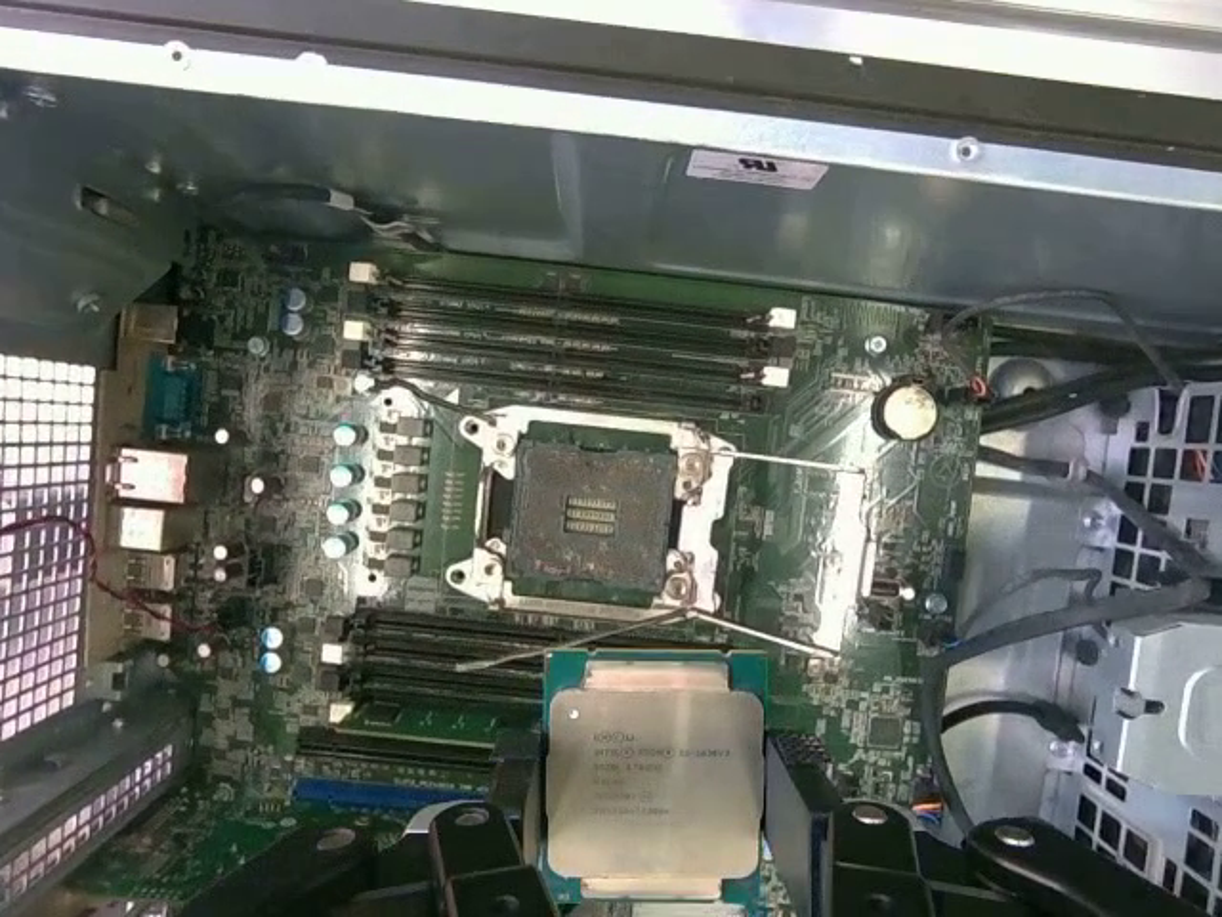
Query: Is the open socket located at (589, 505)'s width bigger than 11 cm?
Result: No
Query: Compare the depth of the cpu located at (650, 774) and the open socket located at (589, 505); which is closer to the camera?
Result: The cpu
